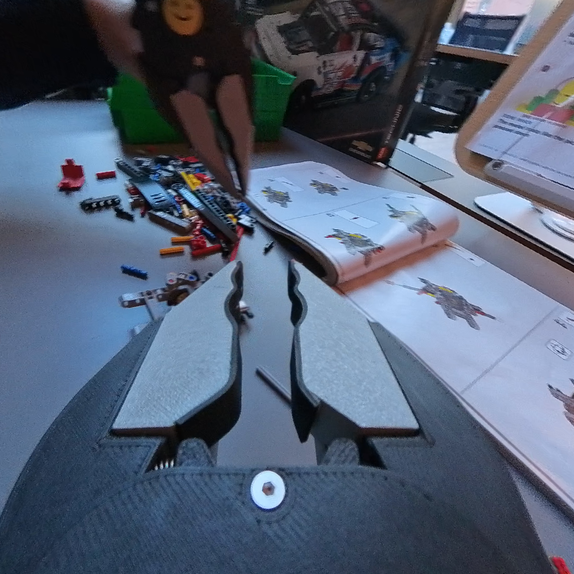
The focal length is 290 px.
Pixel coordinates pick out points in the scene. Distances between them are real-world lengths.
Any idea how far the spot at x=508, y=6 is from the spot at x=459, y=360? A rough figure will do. About 4208 millimetres.
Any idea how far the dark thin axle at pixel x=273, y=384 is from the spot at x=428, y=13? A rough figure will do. About 526 millimetres.
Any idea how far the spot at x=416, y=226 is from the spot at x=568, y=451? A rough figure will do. About 214 millimetres.
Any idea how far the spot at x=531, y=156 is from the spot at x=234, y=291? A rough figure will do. About 421 millimetres.
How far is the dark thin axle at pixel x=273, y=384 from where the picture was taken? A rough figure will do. The camera is 191 millimetres from the dark thin axle at pixel x=273, y=384.
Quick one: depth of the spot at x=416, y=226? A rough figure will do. Roughly 320 millimetres.
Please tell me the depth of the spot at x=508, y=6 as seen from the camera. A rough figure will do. That's 2890 millimetres.
